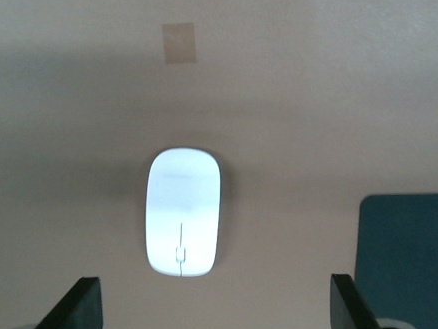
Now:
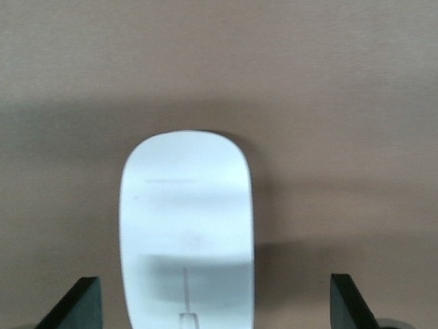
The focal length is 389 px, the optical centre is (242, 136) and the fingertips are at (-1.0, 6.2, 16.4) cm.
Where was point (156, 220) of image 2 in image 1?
[167, 196]
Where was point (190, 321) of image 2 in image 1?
[181, 252]
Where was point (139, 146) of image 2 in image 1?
[160, 155]
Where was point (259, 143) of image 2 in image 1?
[227, 157]
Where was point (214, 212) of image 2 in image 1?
[200, 193]
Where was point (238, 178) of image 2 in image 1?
[214, 178]
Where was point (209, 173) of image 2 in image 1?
[199, 174]
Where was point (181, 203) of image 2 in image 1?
[182, 188]
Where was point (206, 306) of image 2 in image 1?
[191, 243]
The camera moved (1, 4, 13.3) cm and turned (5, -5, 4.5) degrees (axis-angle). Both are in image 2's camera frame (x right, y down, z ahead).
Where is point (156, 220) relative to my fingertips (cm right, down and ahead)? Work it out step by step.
Same point in image 1: (167, 196)
Lens distortion: small
Without the rotation = (167, 196) rotated by (-5, 5, -4.5) degrees = (207, 235)
Parallax in x = 207 − 156 = 51 px
Pixels from centre = 207 − 242 = -35 px
Depth = (focal length × move right − pixels from centre × move ahead) ÷ parallax = (389 × 1 − (-35) × 13.3) ÷ 51 = (389 − (-465.5)) ÷ 51 = 854.5 ÷ 51 = 16.8 cm
Right of the camera = (x − centre x) × depth ÷ focal length = (156 − 242) × 16.8 ÷ 389 = -3.7 cm
Down from the camera = (y − centre y) × depth ÷ focal length = (220 − 136) × 16.8 ÷ 389 = 3.6 cm
From the fingertips = (right, down, depth) − fingertips = (-3.7, 3.6, 16.8) − (-1.0, 6.2, 16.4) = (-2.7, -2.6, 0.4) cm
Between the fingers? no
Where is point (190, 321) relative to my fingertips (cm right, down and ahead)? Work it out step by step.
Same point in image 1: (181, 252)
Lens distortion: small
Without the rotation = (181, 252) rotated by (-5, 5, -4.5) degrees = (225, 292)
Parallax in x = 225 − 190 = 35 px
Pixels from centre = 225 − 242 = -17 px
Depth = (focal length × move right − pixels from centre × move ahead) ÷ parallax = (389 × 1 − (-17) × 13.3) ÷ 35 = (389 − (-226.1)) ÷ 35 = 615.1 ÷ 35 = 17.6 cm
Right of the camera = (x − centre x) × depth ÷ focal length = (190 − 242) × 17.6 ÷ 389 = -2.4 cm
Down from the camera = (y − centre y) × depth ÷ focal length = (321 − 136) × 17.6 ÷ 389 = 8.4 cm
From the fingertips = (right, down, depth) − fingertips = (-2.4, 8.4, 17.6) − (-1.0, 6.2, 16.4) = (-1.4, 2.2, 1.2) cm
Between the fingers? no
